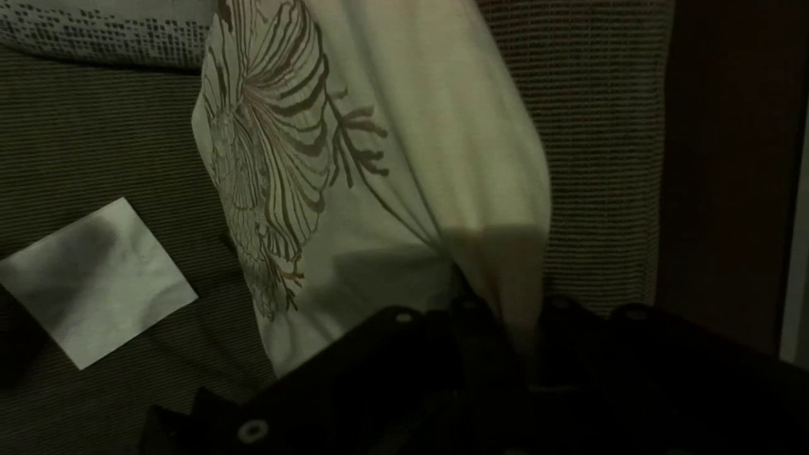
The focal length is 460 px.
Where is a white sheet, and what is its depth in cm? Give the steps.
Pixel: (101, 284)
Edges: (61, 228), (130, 340)
Apparent size = √((130 - 61)² + (340 - 228)²) = 132 px
Physical size ≈ 17.1 cm
Distance from the camera = focal length × physical size / apparent size = 460 × 17.1 / 132 = 59.6 cm
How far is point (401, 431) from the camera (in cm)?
11.7
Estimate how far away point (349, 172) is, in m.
0.21
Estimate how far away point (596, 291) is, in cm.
40.3
